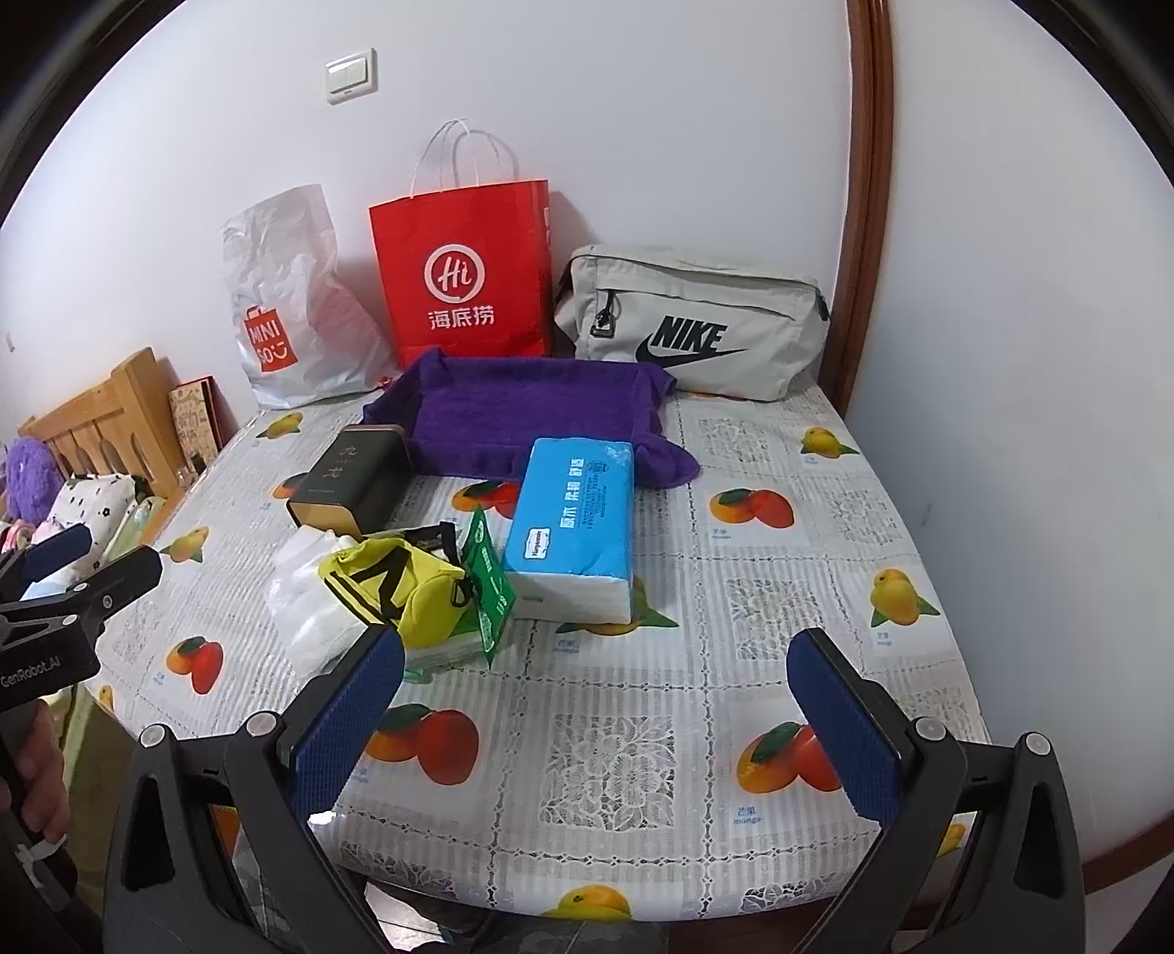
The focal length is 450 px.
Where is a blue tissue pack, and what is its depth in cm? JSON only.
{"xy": [569, 548], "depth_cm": 30.2}
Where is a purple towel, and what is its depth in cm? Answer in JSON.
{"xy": [475, 415], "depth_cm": 53.6}
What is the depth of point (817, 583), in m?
0.34
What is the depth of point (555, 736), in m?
0.26
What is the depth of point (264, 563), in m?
0.36
